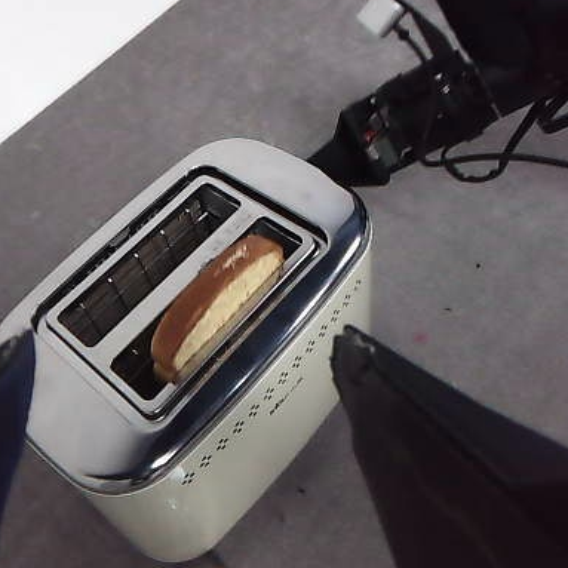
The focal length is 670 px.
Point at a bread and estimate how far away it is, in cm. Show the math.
Pixel: (243, 272)
Edge pixels: (154, 366), (270, 240)
Span in pixels = sqrt((270 - 154)^2 + (366 - 240)^2) = 171 px
Actual span ≈ 10.1 cm
Distance = focal length * actual span / span in pixels = 670 * 10.1 / 171 = 39.6 cm
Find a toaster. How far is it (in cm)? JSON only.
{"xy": [171, 458], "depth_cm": 35.8}
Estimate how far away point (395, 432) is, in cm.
10.4
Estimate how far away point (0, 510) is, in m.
0.113
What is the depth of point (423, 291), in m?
0.585
